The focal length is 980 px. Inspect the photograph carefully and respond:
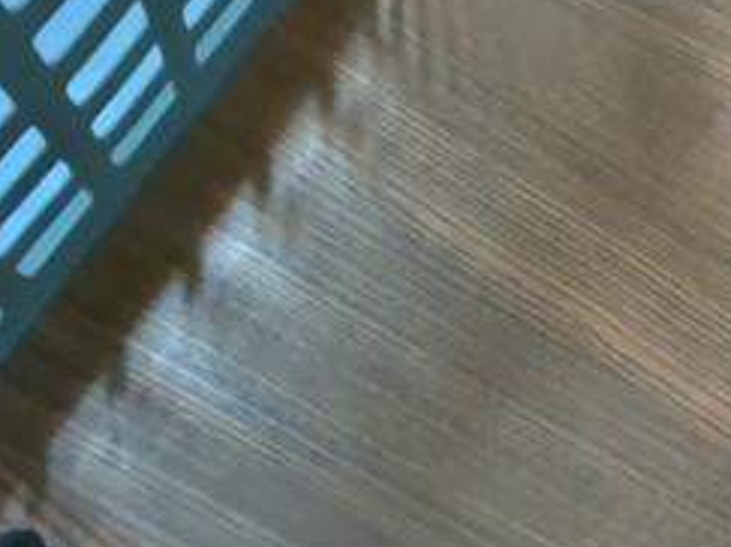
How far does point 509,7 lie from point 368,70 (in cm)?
5.5

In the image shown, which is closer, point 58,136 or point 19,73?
point 19,73

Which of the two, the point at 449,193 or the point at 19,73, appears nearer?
the point at 19,73

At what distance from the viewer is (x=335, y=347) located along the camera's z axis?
0.311 metres

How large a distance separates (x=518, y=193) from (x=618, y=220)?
0.112ft

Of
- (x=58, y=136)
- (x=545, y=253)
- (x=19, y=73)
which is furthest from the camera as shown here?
(x=545, y=253)

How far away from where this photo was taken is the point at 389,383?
0.307 meters

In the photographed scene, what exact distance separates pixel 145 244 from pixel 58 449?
0.065 m

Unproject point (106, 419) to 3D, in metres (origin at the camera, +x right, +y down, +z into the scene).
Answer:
(-0.073, 0.043, 0.312)

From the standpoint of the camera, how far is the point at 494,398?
0.991 ft

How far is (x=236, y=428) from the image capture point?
30.8 cm

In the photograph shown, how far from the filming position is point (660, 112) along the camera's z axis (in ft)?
1.060

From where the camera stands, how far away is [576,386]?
301 millimetres

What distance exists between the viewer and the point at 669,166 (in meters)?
0.318

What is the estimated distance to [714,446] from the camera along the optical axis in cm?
29.1

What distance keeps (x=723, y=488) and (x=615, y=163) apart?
112 mm

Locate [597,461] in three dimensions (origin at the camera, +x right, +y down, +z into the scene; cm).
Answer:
(7.1, 5.8, 29.4)

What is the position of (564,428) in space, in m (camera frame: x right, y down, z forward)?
(0.061, 0.048, 0.298)

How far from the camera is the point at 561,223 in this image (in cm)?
31.5

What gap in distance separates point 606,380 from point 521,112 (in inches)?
3.74

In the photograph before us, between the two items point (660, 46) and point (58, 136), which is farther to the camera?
point (660, 46)

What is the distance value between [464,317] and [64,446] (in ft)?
0.401

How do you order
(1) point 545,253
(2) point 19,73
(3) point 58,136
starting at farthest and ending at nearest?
(1) point 545,253 → (3) point 58,136 → (2) point 19,73
